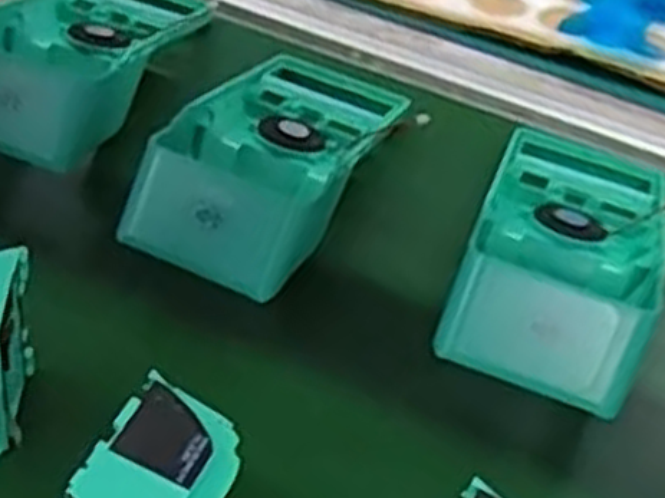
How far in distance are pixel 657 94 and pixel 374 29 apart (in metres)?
0.17

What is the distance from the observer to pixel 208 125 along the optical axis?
514mm

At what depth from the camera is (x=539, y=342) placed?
0.44 metres

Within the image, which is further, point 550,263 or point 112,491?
point 550,263

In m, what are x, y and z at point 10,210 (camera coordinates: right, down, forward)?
(-0.158, -0.019, 0.504)

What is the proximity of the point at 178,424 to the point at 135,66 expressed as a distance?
0.25 metres

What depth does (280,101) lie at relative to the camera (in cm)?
55.6

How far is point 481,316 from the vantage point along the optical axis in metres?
0.44

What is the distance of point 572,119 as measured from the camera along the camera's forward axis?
0.60m

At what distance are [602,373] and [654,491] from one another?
5.8 centimetres

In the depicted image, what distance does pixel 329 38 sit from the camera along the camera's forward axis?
2.090 feet

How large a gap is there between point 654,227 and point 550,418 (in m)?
0.11

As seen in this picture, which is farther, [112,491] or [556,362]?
[556,362]

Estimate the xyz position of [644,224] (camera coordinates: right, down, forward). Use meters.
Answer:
(0.146, -0.011, 0.522)

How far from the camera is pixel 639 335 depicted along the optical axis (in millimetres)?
435

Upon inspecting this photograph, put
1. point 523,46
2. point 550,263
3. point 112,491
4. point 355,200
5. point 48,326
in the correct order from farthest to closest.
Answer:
1. point 523,46
2. point 355,200
3. point 550,263
4. point 48,326
5. point 112,491

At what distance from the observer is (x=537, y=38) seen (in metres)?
0.64

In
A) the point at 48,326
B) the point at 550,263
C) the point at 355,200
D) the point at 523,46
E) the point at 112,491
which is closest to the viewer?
the point at 112,491

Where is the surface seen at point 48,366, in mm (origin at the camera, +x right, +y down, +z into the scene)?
(-119, 49, 429)

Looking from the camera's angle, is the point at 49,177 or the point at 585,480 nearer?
the point at 585,480

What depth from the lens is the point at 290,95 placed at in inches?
22.19

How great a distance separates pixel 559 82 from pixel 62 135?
0.949 feet

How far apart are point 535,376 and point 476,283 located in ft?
0.15
